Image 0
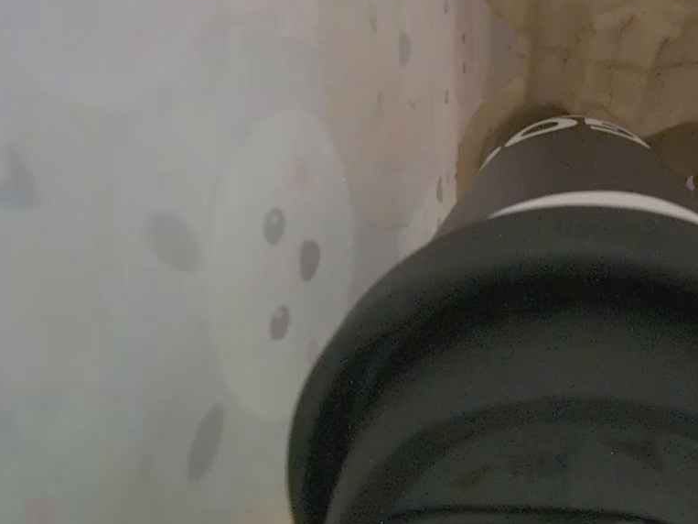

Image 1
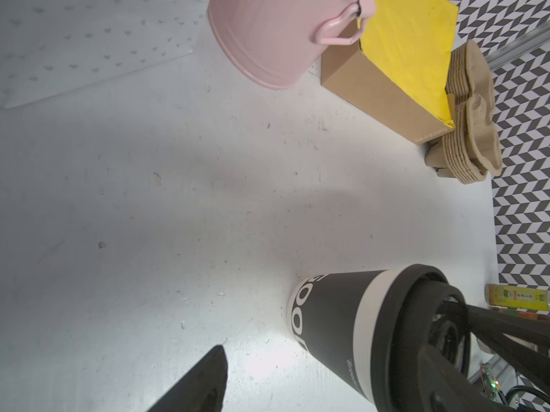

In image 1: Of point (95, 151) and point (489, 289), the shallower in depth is point (95, 151).
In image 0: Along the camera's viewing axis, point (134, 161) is 10.3 cm out.
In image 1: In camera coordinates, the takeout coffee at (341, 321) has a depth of 13.0 cm.
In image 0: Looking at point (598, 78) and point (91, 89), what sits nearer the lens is point (91, 89).
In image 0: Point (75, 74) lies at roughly 9.6 cm from the camera.
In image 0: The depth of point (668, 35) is 14.6 cm.
